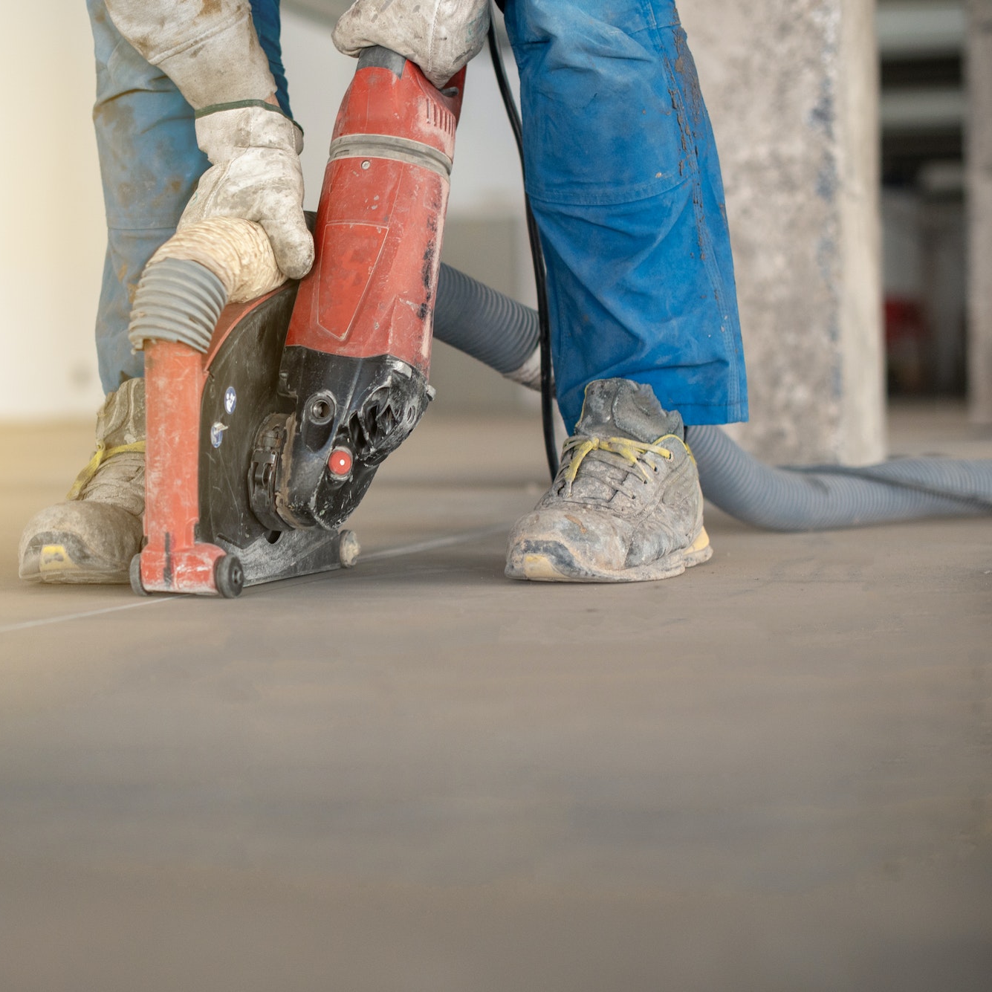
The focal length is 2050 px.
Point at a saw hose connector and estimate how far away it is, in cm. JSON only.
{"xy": [200, 281], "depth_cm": 190.4}
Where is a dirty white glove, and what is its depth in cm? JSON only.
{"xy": [255, 180], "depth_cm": 203.9}
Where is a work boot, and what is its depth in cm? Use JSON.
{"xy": [616, 498], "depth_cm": 212.3}
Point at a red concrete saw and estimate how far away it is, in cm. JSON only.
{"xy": [308, 364], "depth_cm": 204.3}
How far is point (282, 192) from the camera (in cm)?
202.6
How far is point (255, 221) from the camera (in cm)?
203.1
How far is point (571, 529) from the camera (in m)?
2.057
